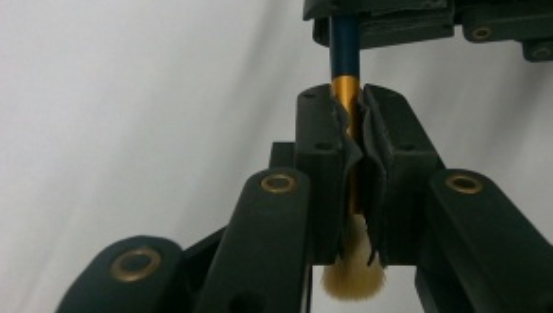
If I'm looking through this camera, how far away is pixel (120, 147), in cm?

Estimated at 19.0 centimeters.

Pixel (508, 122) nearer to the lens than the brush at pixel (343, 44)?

No

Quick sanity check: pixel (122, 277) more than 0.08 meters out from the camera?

No

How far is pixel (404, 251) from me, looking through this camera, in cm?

8.3 centimeters or so.

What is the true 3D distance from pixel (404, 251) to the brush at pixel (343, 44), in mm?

Around 49 millimeters, point to point.

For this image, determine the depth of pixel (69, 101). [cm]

About 19.3 centimeters from the camera.

